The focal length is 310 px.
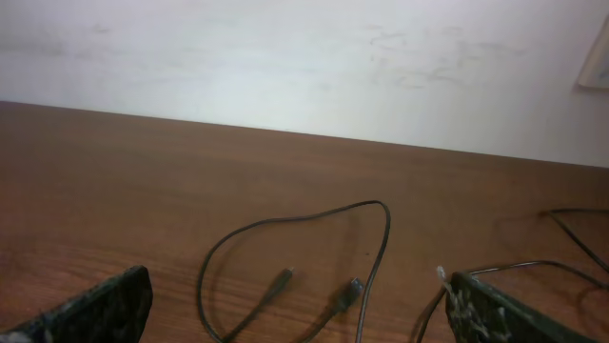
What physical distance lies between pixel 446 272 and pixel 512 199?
21.5 cm

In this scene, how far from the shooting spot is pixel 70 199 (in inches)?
16.12

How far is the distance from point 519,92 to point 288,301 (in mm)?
526

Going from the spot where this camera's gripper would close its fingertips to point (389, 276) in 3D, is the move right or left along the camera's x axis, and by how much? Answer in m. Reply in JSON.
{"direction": "right", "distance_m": 0.091}

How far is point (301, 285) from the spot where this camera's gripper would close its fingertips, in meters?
0.22

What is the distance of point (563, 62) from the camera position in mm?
496

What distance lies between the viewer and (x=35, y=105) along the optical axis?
72.6cm

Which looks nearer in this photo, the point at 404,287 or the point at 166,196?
the point at 404,287

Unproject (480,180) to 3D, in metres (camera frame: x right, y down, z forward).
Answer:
(0.291, 0.016, 0.500)

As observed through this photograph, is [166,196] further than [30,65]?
No

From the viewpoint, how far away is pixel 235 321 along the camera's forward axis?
0.27 metres

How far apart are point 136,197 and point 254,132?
0.895ft

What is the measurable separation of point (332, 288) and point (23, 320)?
27.0cm

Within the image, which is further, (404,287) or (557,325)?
(404,287)

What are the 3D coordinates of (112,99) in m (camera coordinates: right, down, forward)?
(-0.420, -0.157, 0.681)

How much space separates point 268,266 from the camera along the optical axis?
12.75 inches

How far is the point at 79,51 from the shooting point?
640 millimetres

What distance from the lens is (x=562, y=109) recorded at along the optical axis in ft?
1.74

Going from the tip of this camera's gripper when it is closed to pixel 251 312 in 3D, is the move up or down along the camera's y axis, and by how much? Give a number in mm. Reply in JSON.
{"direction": "down", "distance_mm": 92}

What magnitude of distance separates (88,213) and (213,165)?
185mm

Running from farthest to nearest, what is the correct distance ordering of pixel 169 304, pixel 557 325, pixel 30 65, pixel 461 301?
pixel 30 65 > pixel 169 304 > pixel 461 301 > pixel 557 325

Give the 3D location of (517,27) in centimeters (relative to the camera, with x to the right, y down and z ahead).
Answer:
(34.3, -22.8, 48.6)

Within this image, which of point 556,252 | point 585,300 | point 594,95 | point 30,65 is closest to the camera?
point 585,300

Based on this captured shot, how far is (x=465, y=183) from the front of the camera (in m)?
0.49

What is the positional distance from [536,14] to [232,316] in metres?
0.60

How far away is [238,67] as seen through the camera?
0.60 m

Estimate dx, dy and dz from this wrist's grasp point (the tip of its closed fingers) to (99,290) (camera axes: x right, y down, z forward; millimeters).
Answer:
(-48, -6, -21)
